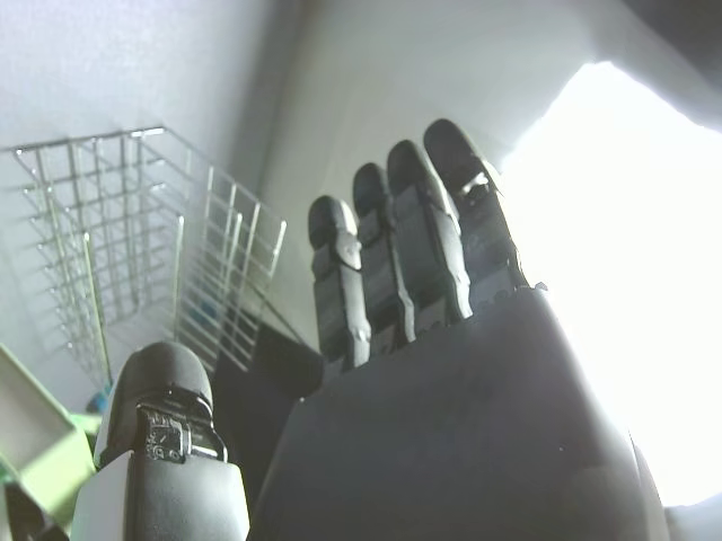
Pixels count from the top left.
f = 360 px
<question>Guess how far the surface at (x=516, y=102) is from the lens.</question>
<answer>approx. 0.366 m</answer>
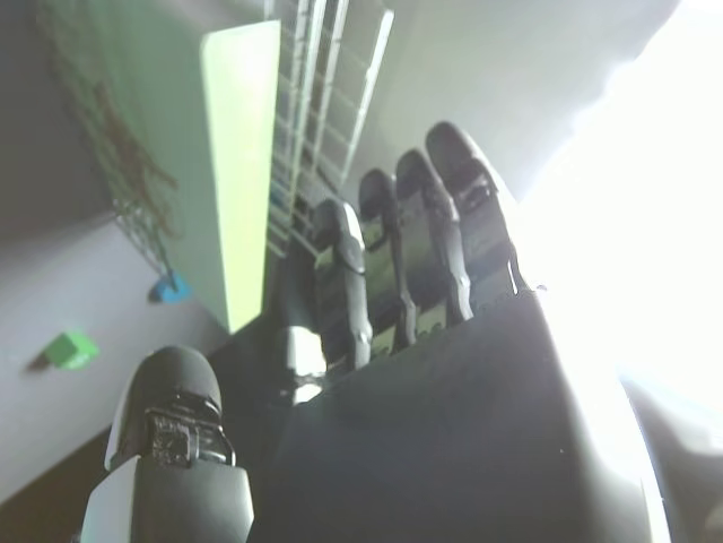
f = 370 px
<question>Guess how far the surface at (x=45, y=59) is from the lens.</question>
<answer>approx. 0.205 m</answer>
